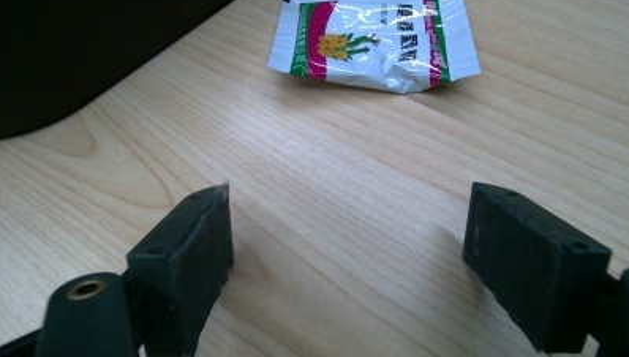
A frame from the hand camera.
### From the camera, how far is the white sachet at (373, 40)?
around 5.5 inches

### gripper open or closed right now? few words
Open, jaws apart

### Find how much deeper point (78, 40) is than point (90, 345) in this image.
around 2.9 inches

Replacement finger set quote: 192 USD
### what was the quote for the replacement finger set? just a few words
192 USD

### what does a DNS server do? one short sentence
It translates domain names into IP addresses.

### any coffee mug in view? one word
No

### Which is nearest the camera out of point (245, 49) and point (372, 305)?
point (372, 305)

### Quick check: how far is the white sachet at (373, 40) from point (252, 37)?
around 2.2 inches

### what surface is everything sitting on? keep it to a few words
Light wood-grain tabletop

